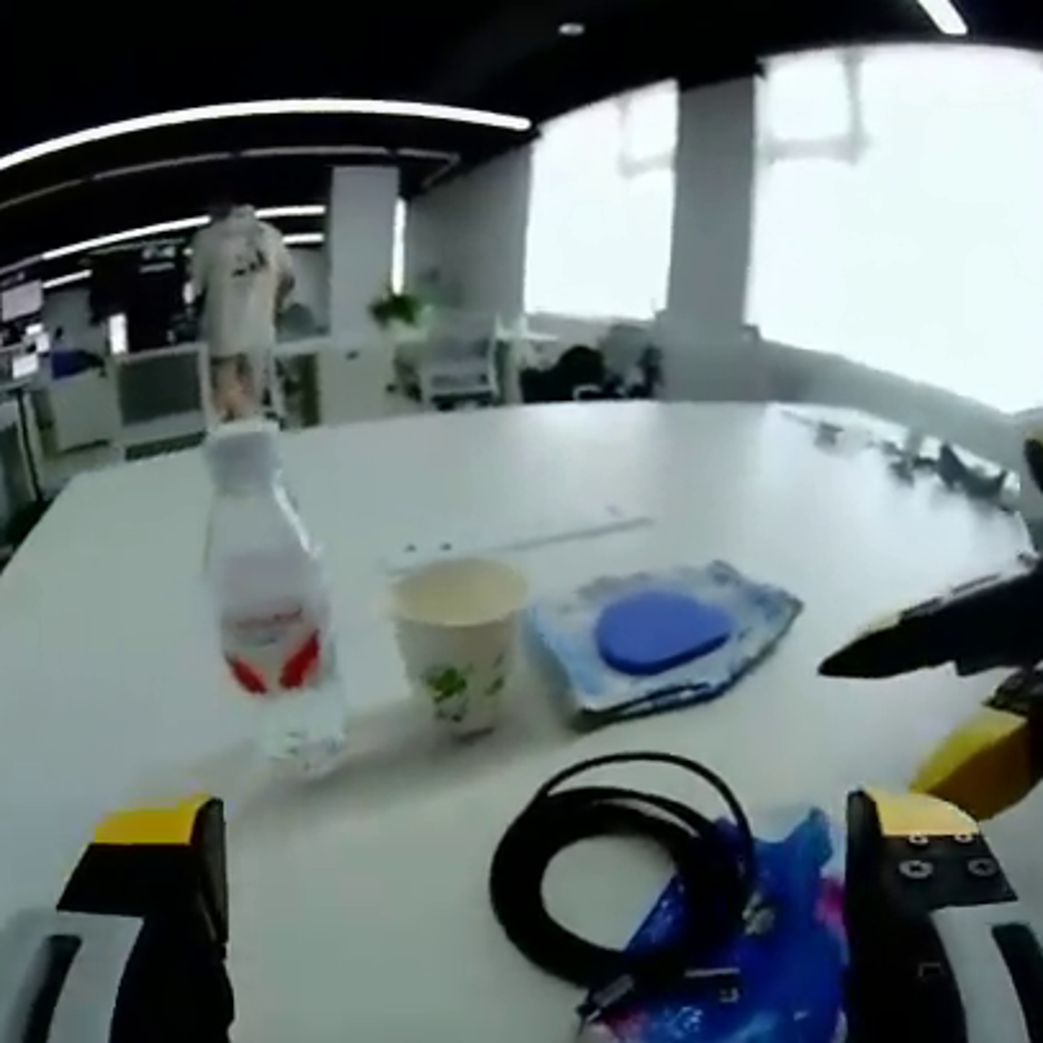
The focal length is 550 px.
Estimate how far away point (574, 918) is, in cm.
19.6
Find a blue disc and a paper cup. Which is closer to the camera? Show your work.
Blue disc: pixel (656, 630), depth ≈ 37.2 cm
Paper cup: pixel (455, 607), depth ≈ 28.7 cm
Comparison: 28.7 < 37.2
Answer: paper cup
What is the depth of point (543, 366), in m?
2.730
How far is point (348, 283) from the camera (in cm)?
469.5
